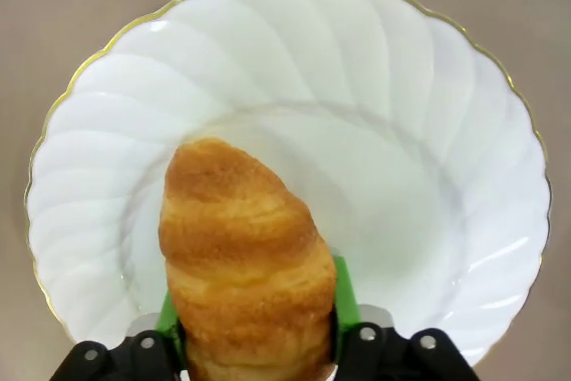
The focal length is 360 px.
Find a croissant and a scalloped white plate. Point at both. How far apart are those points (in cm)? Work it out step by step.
Croissant: pixel (242, 229), depth: about 9.9 cm
Scalloped white plate: pixel (420, 149), depth: about 10.8 cm
Offset in the image plane: about 6.3 cm
Depth offset = 10.8 - 9.9 = 0.9 cm
Total distance = sqrt(offset in the image plane^2 + depth offset^2) = sqrt(6.3^2 + 0.9^2) = 6.4 cm
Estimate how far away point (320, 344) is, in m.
0.106
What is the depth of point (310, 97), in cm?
10.3
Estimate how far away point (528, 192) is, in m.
0.106
